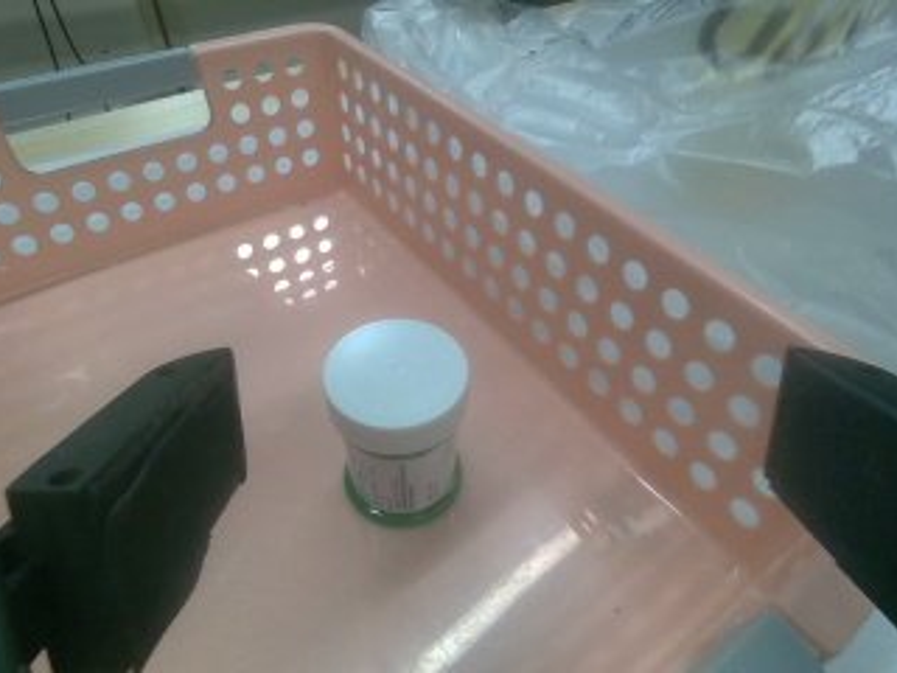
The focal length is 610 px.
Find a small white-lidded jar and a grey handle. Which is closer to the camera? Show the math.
Small white-lidded jar: pixel (396, 368), depth: about 16.9 cm
Grey handle: pixel (35, 99), depth: about 23.6 cm
Depths: 16.9 < 23.6
Closer: small white-lidded jar
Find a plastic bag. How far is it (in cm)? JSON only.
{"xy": [836, 166], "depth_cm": 34.7}
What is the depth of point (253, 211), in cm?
30.7
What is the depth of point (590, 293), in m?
0.197
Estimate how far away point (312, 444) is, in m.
0.217
